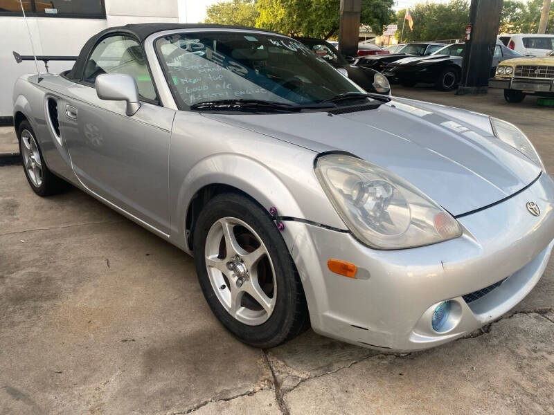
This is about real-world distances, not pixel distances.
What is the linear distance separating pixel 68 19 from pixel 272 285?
7.26 metres

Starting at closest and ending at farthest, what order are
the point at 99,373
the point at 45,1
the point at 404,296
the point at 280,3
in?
1. the point at 404,296
2. the point at 99,373
3. the point at 45,1
4. the point at 280,3

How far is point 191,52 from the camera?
2547 millimetres

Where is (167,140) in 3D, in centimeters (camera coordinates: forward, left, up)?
(229, 54, 33)

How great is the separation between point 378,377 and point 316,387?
0.27 metres

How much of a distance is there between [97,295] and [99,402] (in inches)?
33.2

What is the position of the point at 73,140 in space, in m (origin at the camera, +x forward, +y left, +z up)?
(3.14, 1.39, 0.46)

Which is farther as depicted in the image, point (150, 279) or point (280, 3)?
point (280, 3)

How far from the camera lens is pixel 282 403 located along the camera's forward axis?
1788 mm

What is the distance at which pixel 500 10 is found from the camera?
11.7 meters

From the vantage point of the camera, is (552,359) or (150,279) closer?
(552,359)

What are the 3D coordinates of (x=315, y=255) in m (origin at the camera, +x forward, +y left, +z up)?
(1.67, -0.14, -0.18)

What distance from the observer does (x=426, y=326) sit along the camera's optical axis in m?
1.64

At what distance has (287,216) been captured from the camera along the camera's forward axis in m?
1.73

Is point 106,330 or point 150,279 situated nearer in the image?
point 106,330

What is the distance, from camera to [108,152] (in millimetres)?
2754

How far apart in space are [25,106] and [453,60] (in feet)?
40.7

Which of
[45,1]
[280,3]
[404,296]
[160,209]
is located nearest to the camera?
[404,296]

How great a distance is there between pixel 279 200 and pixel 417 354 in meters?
0.99

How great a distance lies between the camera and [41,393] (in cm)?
183

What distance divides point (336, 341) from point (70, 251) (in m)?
1.90

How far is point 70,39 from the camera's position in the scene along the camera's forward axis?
7.57 metres

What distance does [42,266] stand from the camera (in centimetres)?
285
